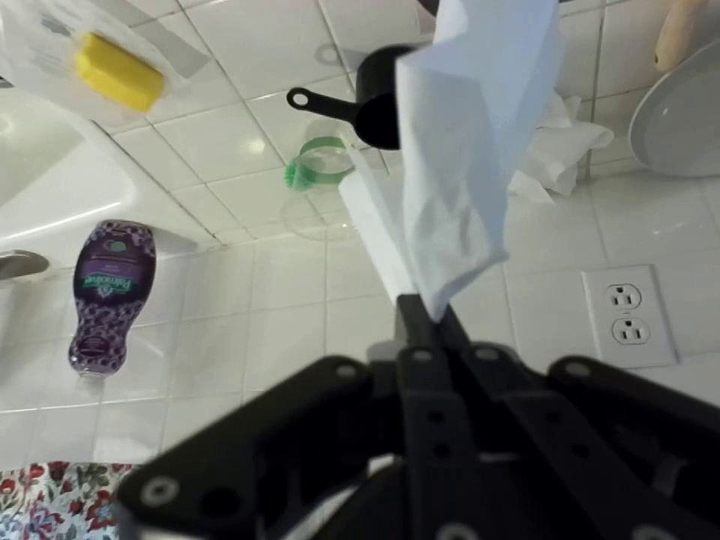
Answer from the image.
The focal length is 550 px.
Prompt: Report the depth value at the point at (157, 489). (in mm) No need to be exact. Write numbers in words.
Response: eighty-four millimetres

Prompt: Between the point at (465, 208) and the point at (718, 204), which is nearer the lens?
Response: the point at (465, 208)

Prompt: Distance of the point at (628, 339) relative to the point at (28, 200) in mm? No need to be exact. Write numbers in words.
Response: eight hundred twenty-nine millimetres

Prompt: What is the depth value of the point at (628, 339) in mm? No need to be exact. Write numbers in words.
Response: five hundred ninety-two millimetres

